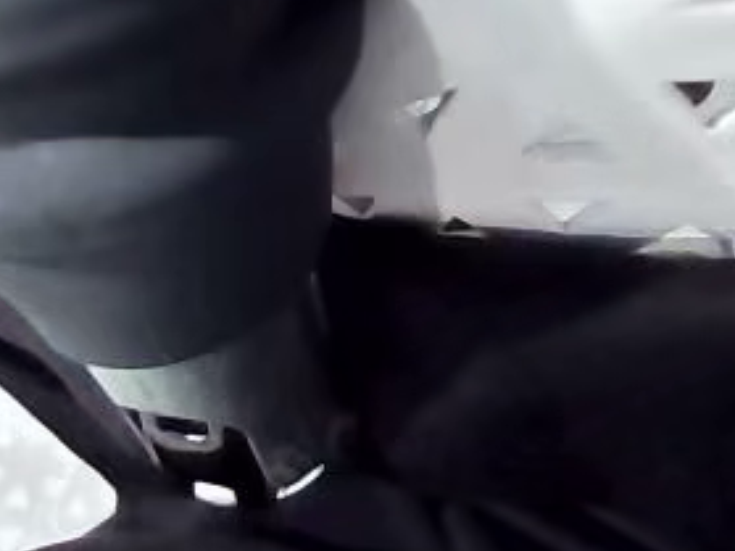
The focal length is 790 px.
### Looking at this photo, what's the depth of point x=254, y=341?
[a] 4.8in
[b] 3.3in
[b]

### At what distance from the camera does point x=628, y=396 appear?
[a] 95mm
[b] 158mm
[a]

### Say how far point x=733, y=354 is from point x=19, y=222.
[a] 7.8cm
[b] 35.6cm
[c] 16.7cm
[a]

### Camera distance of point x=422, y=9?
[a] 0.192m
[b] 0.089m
[b]

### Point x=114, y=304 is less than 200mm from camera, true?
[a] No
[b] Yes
[b]

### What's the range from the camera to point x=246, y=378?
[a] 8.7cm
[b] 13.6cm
[a]

